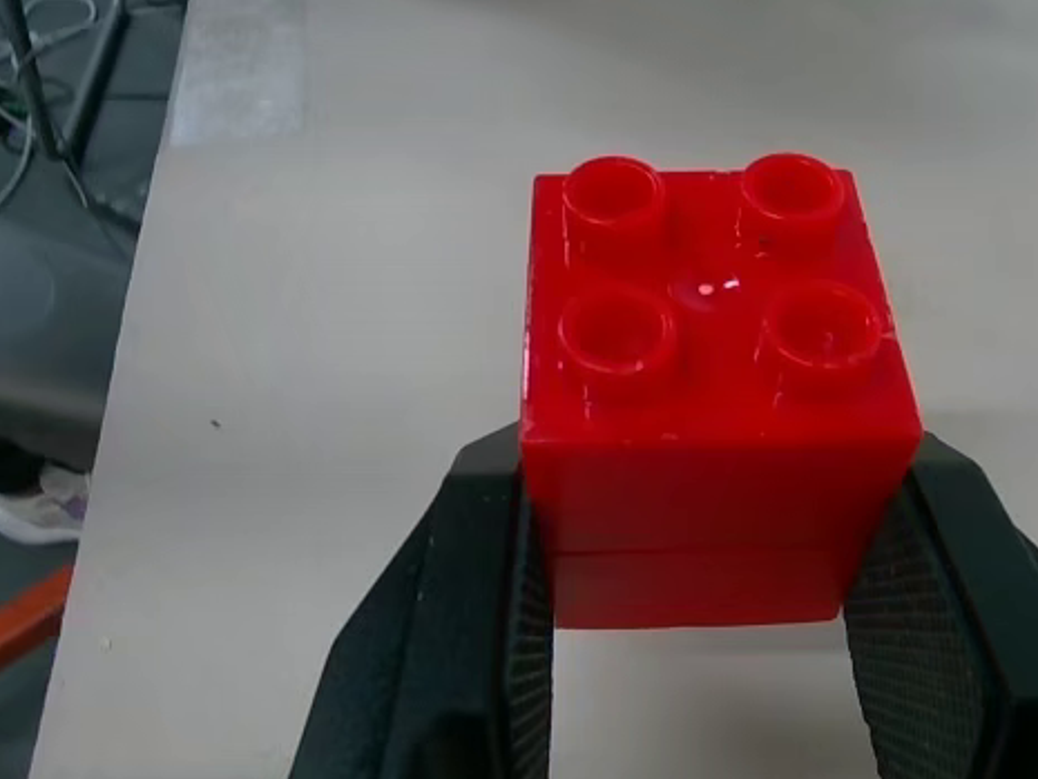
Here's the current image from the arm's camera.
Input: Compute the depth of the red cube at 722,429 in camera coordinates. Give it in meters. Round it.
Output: ~0.07 meters
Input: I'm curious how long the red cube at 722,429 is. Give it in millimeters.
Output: ~45 millimeters
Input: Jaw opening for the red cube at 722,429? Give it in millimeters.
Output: ~31 millimeters
